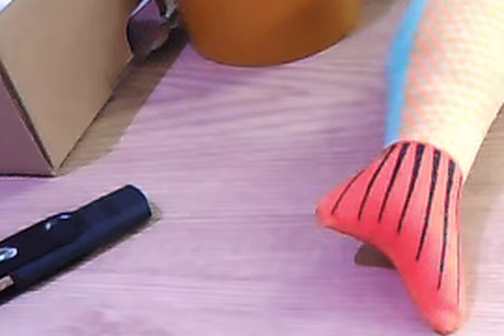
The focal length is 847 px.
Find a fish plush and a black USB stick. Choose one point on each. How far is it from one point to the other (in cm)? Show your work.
Fish plush: pixel (491, 51), depth: about 30.5 cm
Black USB stick: pixel (50, 243), depth: about 30.2 cm
Gap in the image plane: about 17.1 cm
Depth gap = 30.5 - 30.2 = 0.3 cm
Straight-line distance = sqrt(gap in the image plane^2 + depth gap^2) = sqrt(17.1^2 + 0.3^2) = 17.1 cm
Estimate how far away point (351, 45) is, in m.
0.397
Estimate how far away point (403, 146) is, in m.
0.280
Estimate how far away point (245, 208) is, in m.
0.320
